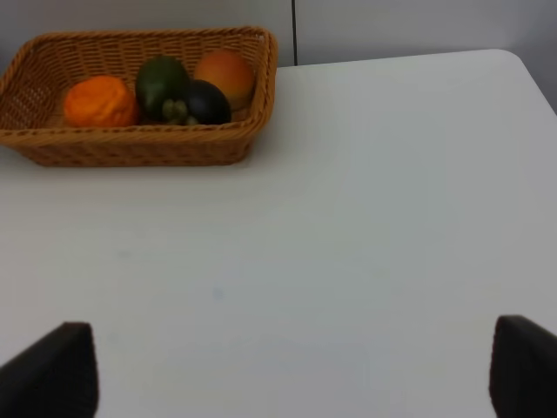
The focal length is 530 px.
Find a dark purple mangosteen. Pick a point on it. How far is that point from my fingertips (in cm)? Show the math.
Where the fingertips would meet: at (291, 342), depth: about 12.0 cm
Dark purple mangosteen: at (202, 102), depth: about 51.9 cm
Forward = object depth - fingertip depth = 51.9 - 12.0 = 39.9 cm
Right of the fingertips: about -7.9 cm
Down from the fingertips: about -13.5 cm
Total distance = sqrt(forward^2 + right^2 + down^2) = sqrt(39.9^2 + (-7.9)^2 + (-13.5)^2) = 42.9 cm
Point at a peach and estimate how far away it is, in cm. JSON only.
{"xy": [224, 75], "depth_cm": 57.2}
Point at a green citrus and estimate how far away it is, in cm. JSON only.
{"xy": [160, 80], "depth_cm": 55.8}
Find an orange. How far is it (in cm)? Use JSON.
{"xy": [98, 100], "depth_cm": 53.7}
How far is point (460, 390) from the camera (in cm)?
38.0
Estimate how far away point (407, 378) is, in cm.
38.8
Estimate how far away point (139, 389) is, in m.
0.394
